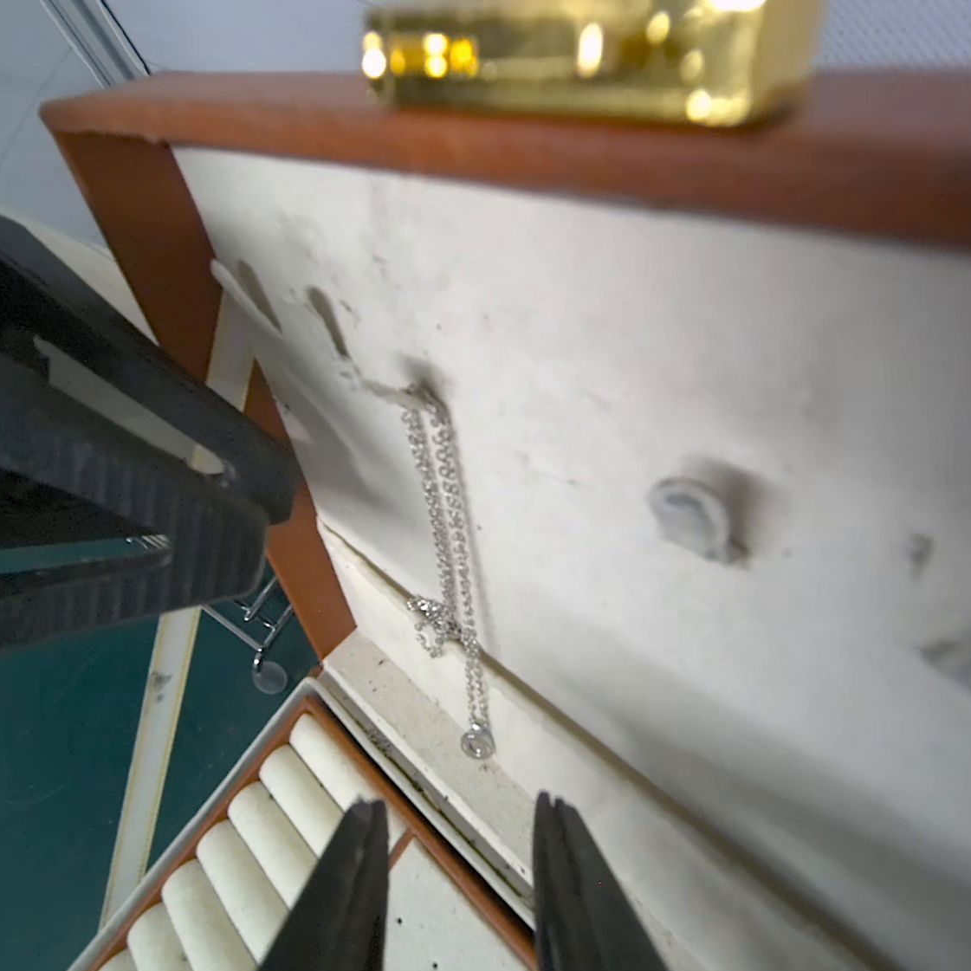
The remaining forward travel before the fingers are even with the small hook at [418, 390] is 0.036 m.
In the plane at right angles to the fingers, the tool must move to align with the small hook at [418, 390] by 0.005 m left and 0.060 m up.
